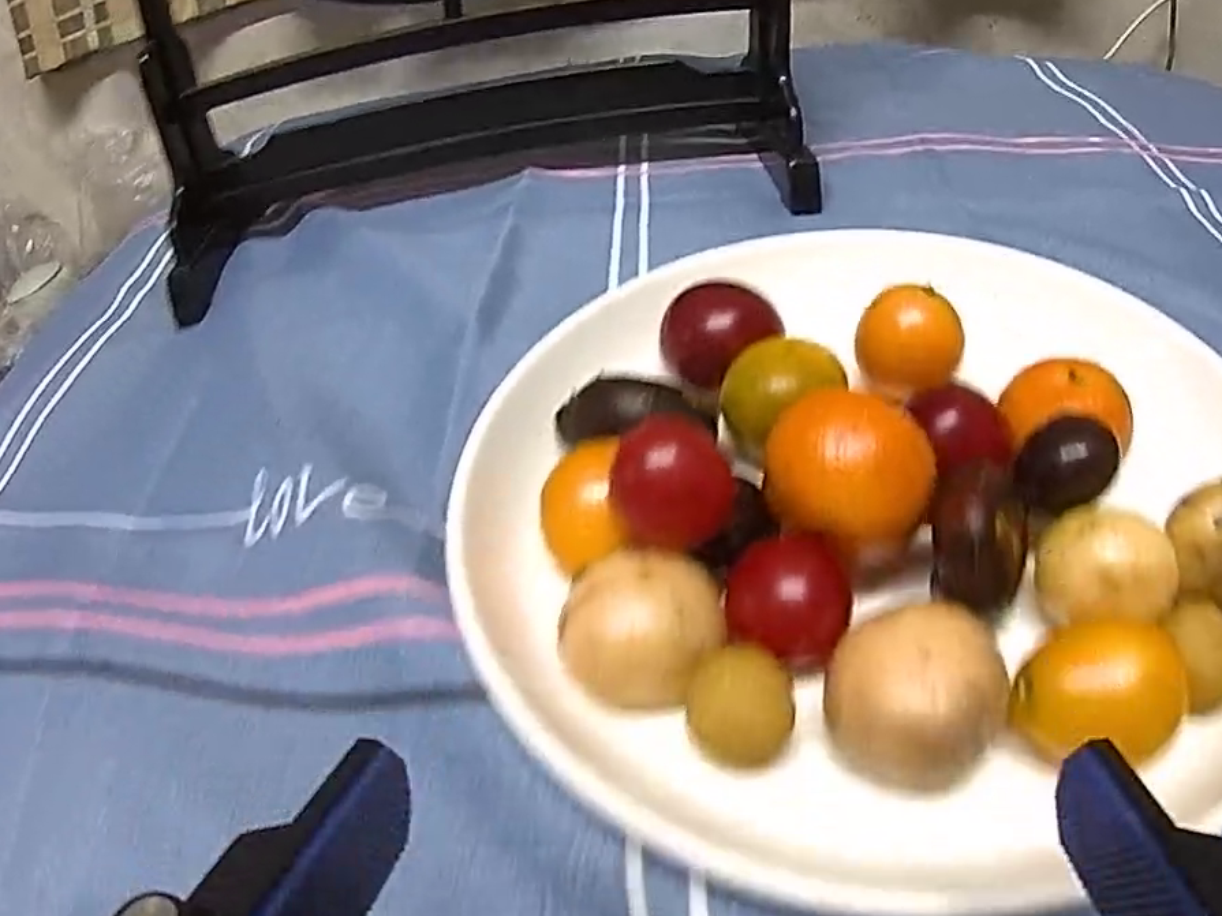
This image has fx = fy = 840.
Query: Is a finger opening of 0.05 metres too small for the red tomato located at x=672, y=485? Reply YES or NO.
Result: NO
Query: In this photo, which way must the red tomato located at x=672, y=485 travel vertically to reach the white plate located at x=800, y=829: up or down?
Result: down
